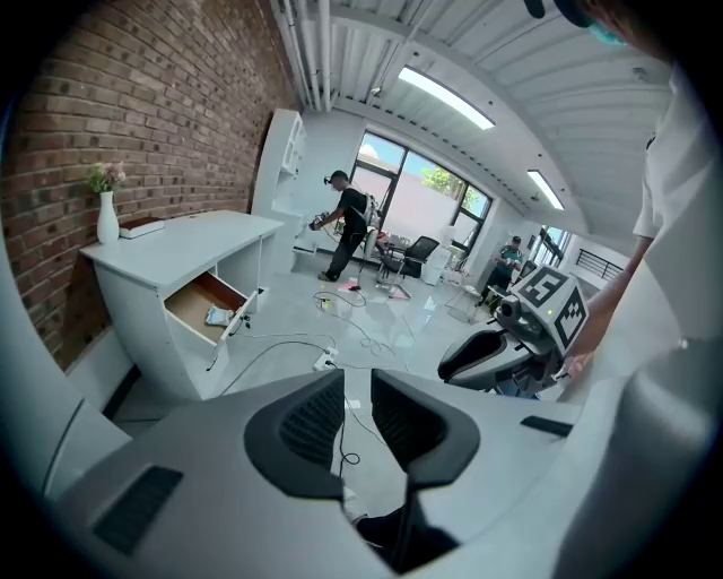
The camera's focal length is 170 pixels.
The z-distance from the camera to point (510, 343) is 0.6 ft.
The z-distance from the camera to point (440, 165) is 10.5 ft.
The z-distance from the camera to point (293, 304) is 5.5 ft.
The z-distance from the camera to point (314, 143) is 8.2 ft.
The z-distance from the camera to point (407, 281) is 11.4 ft.
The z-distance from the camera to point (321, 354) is 4.1 ft.
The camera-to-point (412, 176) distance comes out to 10.7 ft.
